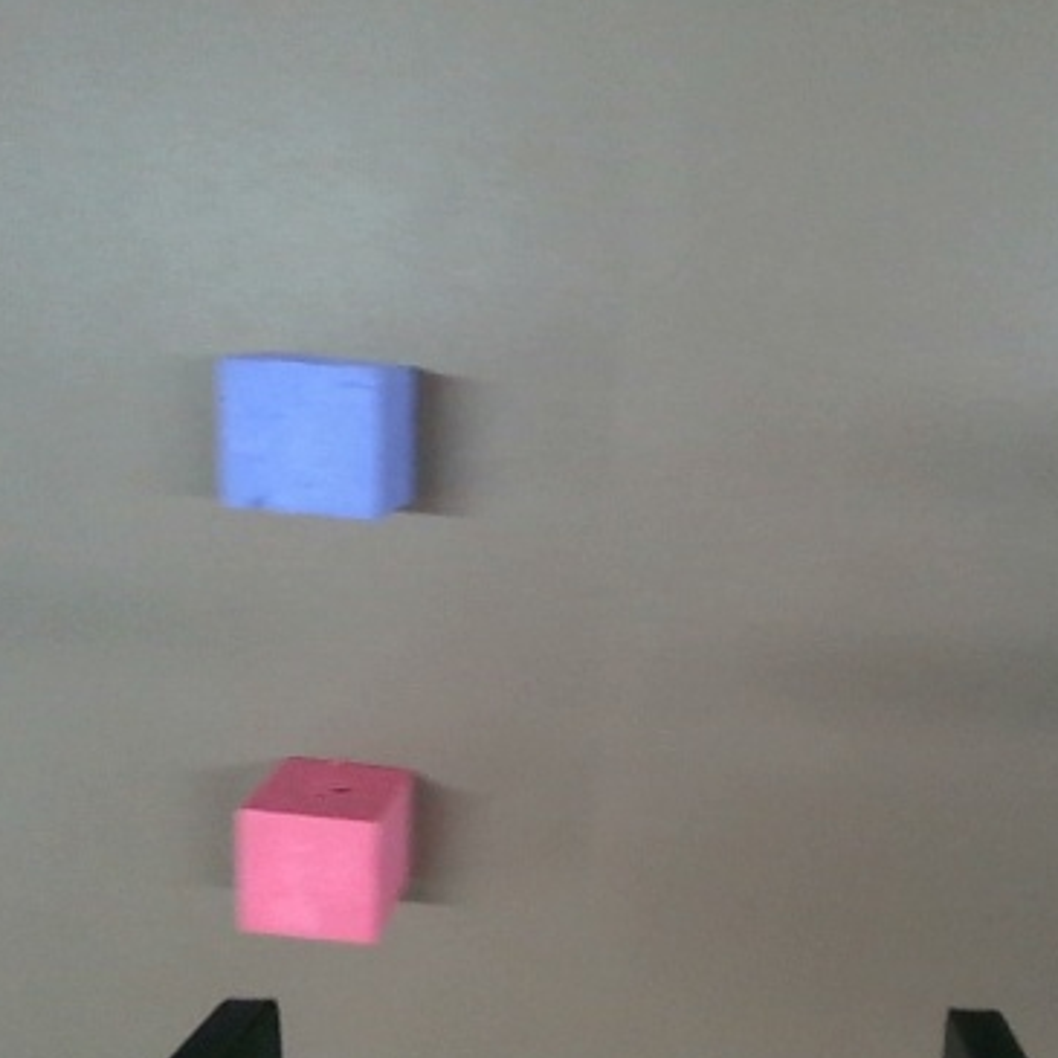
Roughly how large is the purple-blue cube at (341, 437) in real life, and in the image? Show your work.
Real size ≈ 7.8 cm
Endpoints: (221, 437), (415, 437)
Apparent size = 415 - 221 = 194 px
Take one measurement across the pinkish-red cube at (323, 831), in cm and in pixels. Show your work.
Real size ≈ 8.2 cm
Endpoints: (313, 938), (330, 760)
Apparent size = √((330 - 313)² + (938 - 760)²) = 179 px
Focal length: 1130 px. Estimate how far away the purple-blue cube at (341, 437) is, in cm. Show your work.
Depth = focal length · real size / apparent size = 1130 · 7.8 / 194 = 45.4 cm
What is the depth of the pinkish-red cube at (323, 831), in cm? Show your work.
Depth = focal length · real size / apparent size = 1130 · 8.2 / 179 = 51.8 cm
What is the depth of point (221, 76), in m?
0.452
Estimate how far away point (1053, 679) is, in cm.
51.9
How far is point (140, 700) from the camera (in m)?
0.524
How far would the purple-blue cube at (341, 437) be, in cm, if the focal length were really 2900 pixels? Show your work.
Depth = focal length · real size / apparent size = 2900 · 7.8 / 194 = 116.6 cm
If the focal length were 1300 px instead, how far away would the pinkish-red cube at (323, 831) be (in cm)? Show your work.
Depth = focal length · real size / apparent size = 1300 · 8.2 / 179 = 59.6 cm
